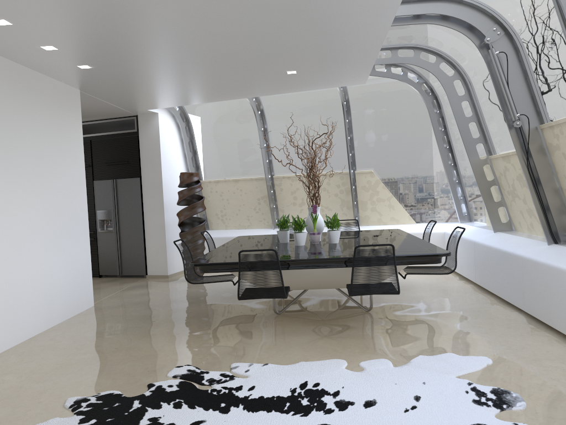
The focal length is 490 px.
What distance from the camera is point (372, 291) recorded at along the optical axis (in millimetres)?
4470

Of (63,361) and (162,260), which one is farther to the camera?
(162,260)

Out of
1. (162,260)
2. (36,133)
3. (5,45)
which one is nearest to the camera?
(5,45)

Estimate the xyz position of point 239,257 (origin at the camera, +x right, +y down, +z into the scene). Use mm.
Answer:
(-381, 386, 4255)

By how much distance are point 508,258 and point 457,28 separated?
8.21ft

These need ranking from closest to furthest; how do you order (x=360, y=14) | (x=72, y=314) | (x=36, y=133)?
(x=360, y=14), (x=36, y=133), (x=72, y=314)

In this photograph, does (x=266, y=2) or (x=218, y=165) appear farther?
(x=218, y=165)

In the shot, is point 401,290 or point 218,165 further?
point 218,165

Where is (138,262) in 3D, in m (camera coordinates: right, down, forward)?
(-2.60, 0.89, 8.80)

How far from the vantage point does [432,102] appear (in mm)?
7985

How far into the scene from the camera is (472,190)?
7.82 meters

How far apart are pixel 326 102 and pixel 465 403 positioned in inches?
245

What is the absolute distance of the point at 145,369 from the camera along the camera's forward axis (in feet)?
13.2

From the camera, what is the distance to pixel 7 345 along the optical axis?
4.80 meters

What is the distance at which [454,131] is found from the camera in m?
7.72

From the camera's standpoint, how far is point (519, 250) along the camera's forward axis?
5185 millimetres

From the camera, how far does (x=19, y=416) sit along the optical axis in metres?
3.24

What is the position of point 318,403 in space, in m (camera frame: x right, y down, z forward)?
(0.23, 1.24, 3.18)

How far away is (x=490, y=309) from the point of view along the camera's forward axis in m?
5.39

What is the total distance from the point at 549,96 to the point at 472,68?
5.45 feet

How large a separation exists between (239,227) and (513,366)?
21.9 feet

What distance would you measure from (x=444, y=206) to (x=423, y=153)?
3.33 feet

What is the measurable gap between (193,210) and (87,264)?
208 cm
